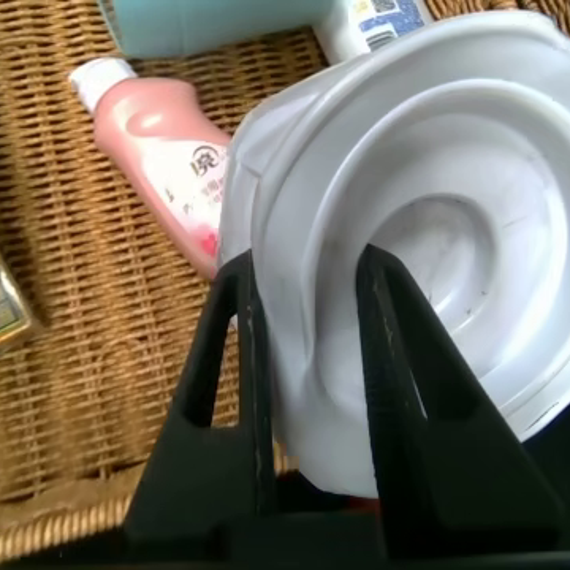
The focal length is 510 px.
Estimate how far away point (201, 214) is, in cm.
21.4
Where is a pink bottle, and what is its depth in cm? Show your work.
Location: (155, 151)
Edges: (131, 183), (210, 121)
Span in pixels = √((210 - 131)² + (183 - 121)²) = 100 px
Real span ≈ 4.4 cm
Depth = focal length × real span / span in pixels = 510 × 4.4 / 100 = 22.4 cm
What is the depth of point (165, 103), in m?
0.22
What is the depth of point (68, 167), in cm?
24.2
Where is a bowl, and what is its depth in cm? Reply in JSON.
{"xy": [482, 238], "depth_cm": 13.4}
